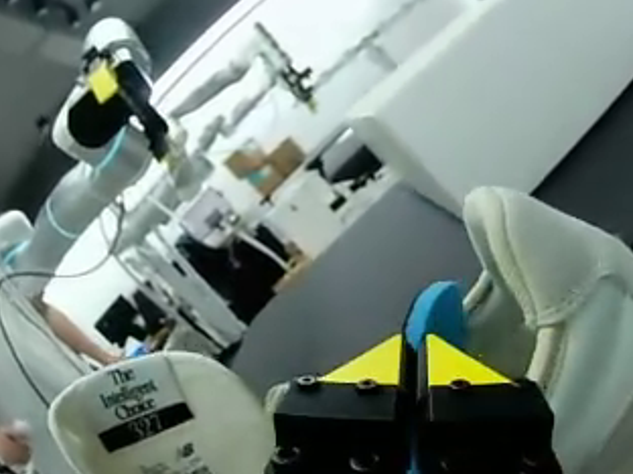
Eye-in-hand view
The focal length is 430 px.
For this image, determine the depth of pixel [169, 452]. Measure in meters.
0.135 m
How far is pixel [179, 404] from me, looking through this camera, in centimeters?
13.5 cm
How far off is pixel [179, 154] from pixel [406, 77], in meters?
1.388 m
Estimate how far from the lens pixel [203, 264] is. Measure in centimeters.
428.7 cm
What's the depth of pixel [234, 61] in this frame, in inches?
61.3 in
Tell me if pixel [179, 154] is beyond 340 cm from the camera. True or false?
false
